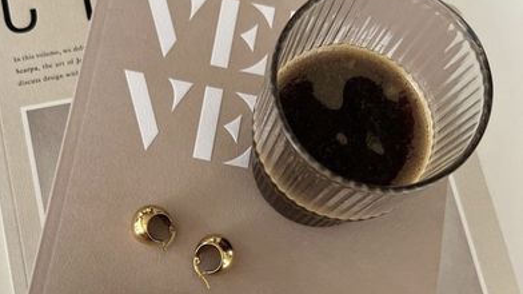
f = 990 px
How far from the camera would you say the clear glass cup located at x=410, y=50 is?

37.5 centimeters

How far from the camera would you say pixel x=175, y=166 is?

39.8 centimeters

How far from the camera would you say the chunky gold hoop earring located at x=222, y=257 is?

38.7 centimeters

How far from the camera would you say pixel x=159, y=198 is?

39.3 centimeters

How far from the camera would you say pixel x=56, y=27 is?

42.0 centimeters

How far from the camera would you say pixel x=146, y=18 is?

41.1 centimeters

